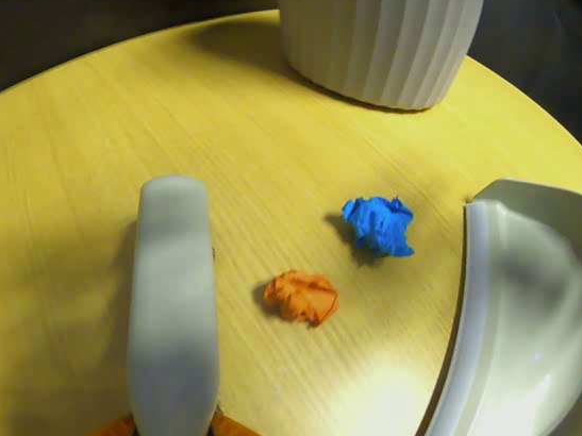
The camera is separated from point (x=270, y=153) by 0.236 meters.
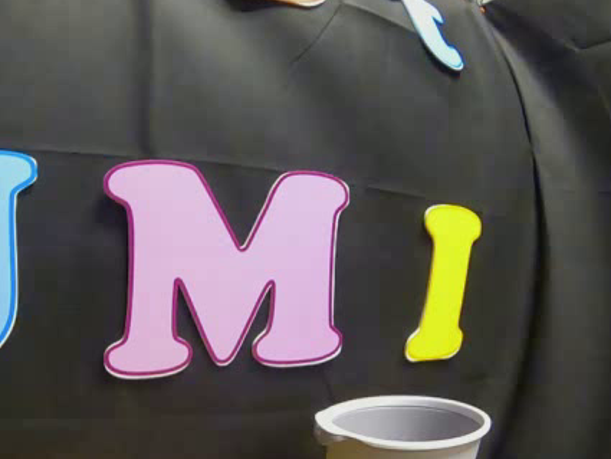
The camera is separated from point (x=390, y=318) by 0.609 meters.
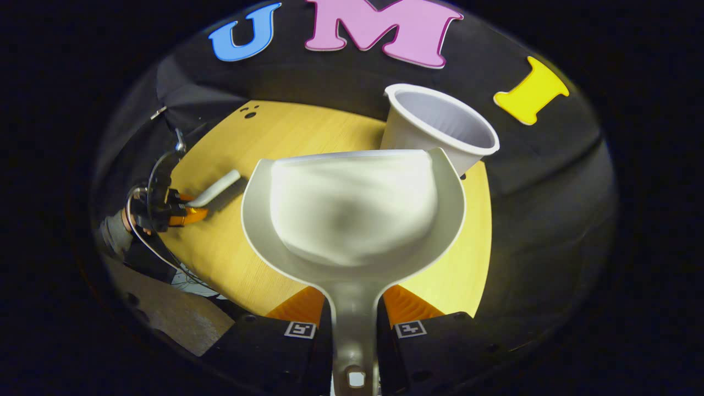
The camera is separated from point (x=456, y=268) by 0.344 meters.
